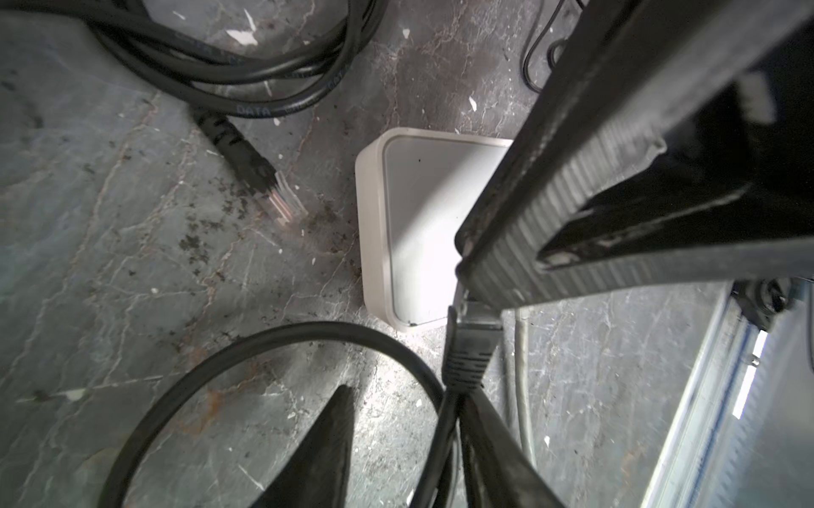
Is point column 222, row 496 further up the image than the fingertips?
nope
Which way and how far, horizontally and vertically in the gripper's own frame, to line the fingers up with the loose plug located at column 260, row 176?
5.0 cm to the left, 6.2 cm up
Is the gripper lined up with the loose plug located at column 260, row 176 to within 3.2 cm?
nope
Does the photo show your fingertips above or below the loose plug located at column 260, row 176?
below
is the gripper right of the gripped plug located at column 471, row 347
nope
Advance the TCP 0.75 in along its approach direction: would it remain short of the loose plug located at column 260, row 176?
yep
